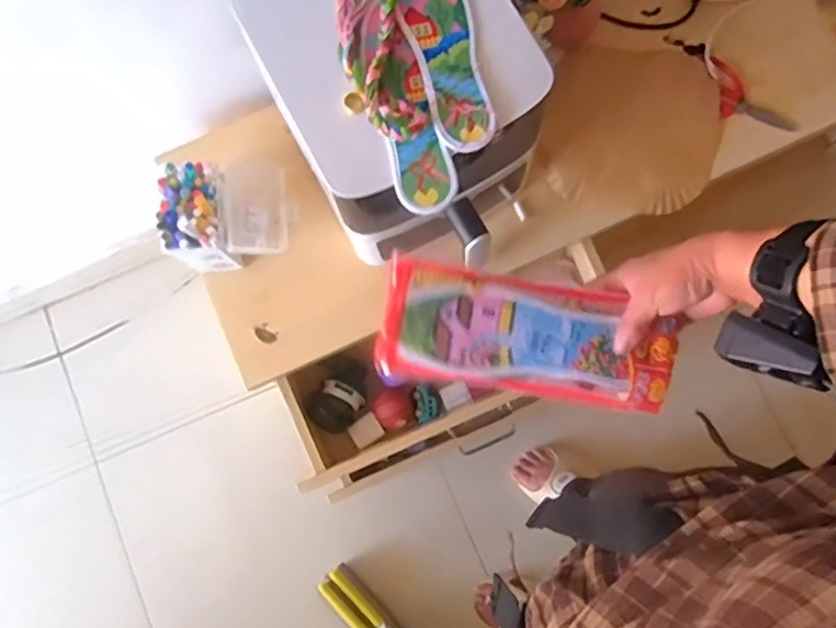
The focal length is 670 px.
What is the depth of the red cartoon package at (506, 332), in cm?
53.7
